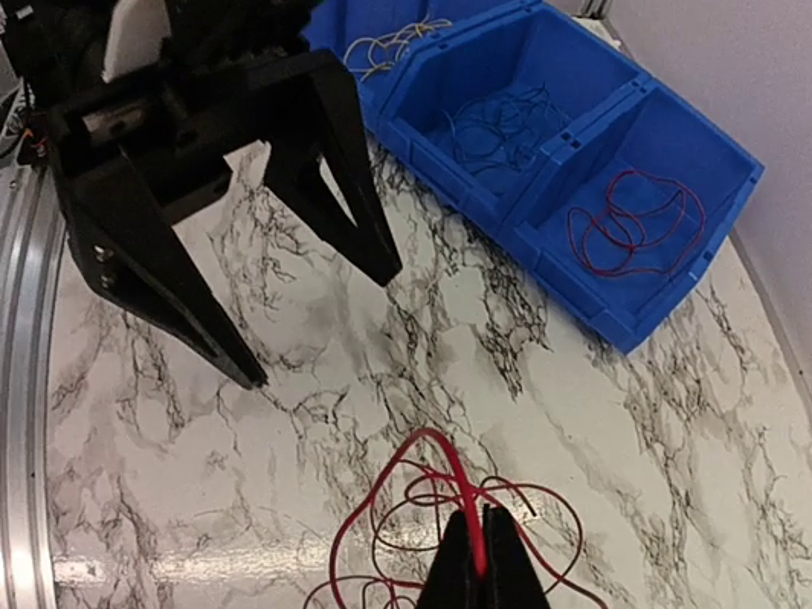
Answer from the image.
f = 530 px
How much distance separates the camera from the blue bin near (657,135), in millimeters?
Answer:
Roughly 538 mm.
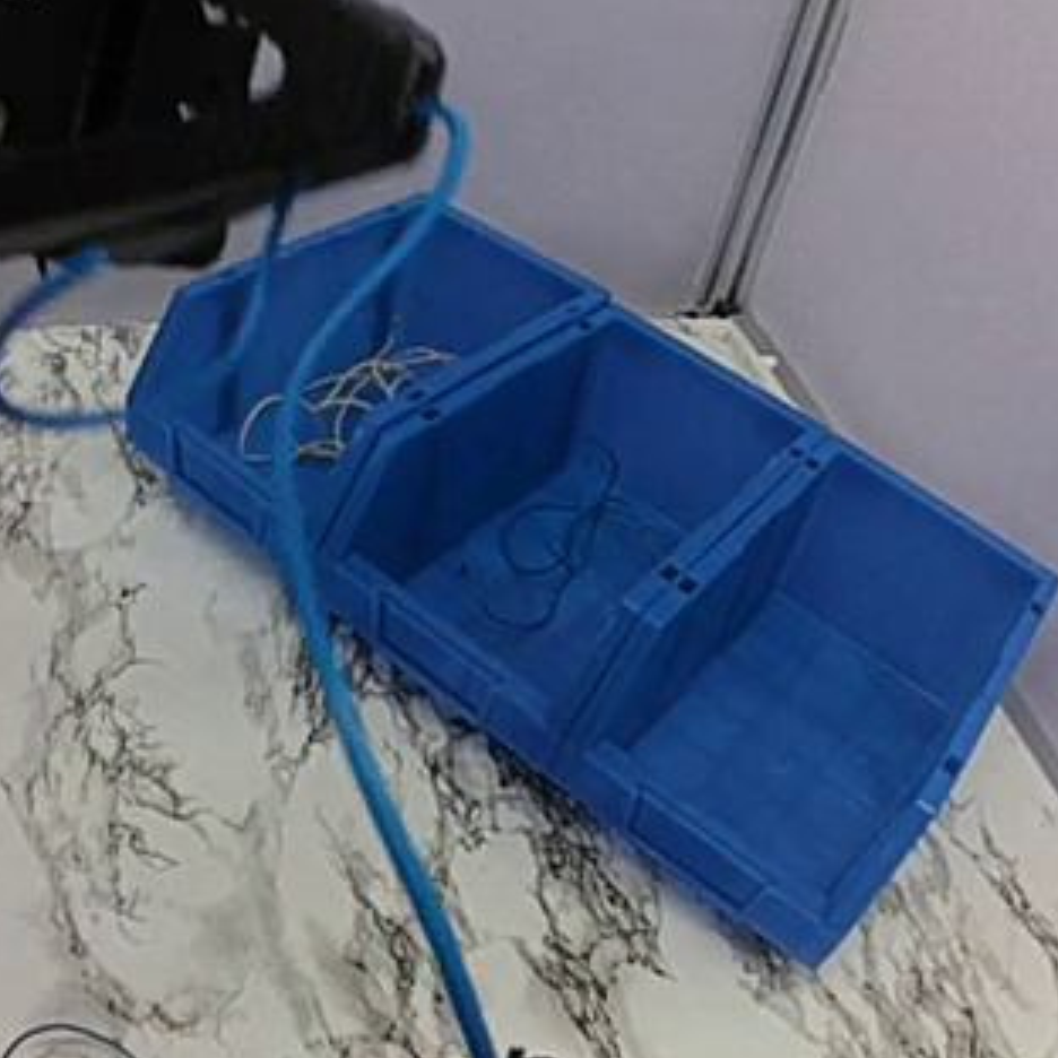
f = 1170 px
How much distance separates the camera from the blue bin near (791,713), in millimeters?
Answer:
Roughly 615 mm.
